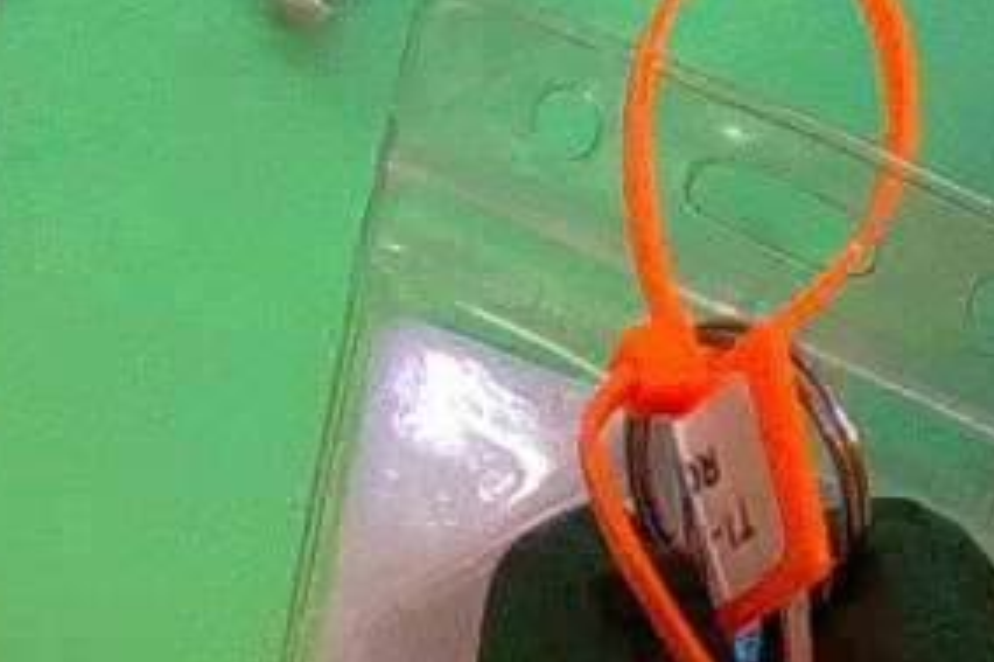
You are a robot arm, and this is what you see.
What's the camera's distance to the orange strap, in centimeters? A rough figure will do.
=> Depth: 9 centimetres.
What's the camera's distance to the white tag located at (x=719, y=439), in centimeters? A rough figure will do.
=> Depth: 8 centimetres.
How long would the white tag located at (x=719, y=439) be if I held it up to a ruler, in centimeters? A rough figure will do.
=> It's 1 centimetre long.
